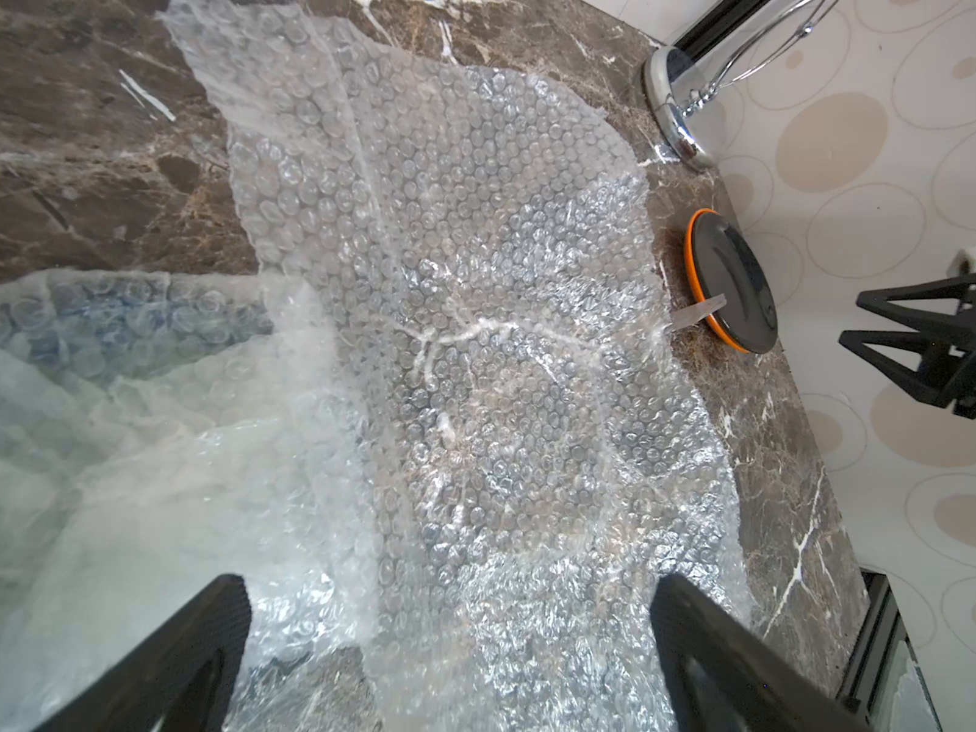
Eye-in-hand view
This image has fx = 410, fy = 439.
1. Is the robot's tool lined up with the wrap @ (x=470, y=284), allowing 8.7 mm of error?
nope
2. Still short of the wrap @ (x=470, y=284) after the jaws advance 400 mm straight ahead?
nope
